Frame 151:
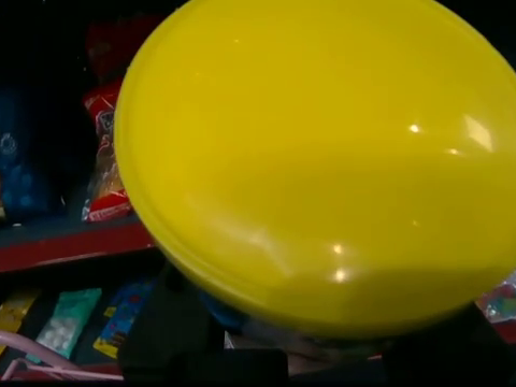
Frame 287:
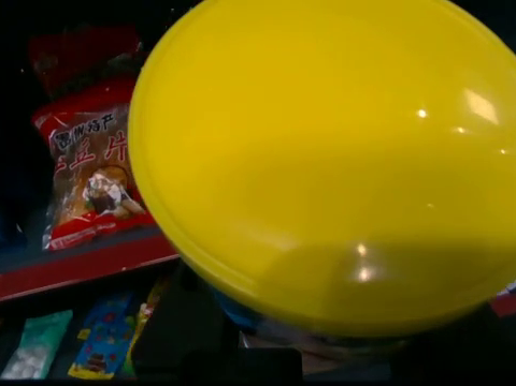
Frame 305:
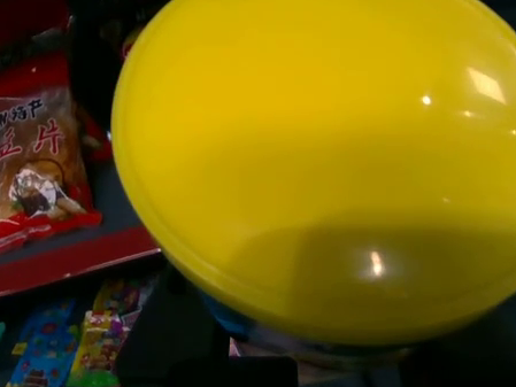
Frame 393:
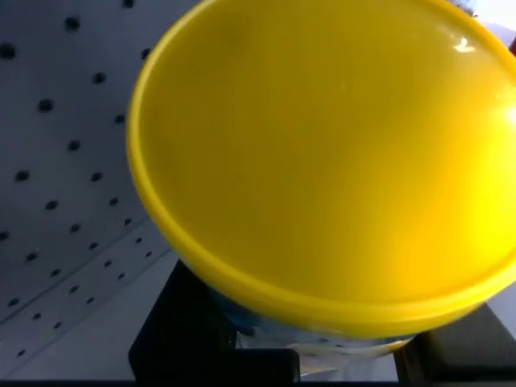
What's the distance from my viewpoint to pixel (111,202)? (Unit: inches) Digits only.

9.5

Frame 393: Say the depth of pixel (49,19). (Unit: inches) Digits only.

6.3

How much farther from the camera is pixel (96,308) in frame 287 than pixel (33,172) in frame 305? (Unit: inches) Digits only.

17.5

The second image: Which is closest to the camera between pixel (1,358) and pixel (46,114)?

pixel (46,114)

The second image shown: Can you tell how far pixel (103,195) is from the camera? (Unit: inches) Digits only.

20.5

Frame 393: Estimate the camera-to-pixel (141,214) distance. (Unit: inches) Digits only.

10.3

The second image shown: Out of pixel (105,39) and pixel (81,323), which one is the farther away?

pixel (81,323)

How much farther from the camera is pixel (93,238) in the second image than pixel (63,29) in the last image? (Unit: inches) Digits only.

14.4

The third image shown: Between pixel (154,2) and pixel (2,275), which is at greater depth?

pixel (154,2)

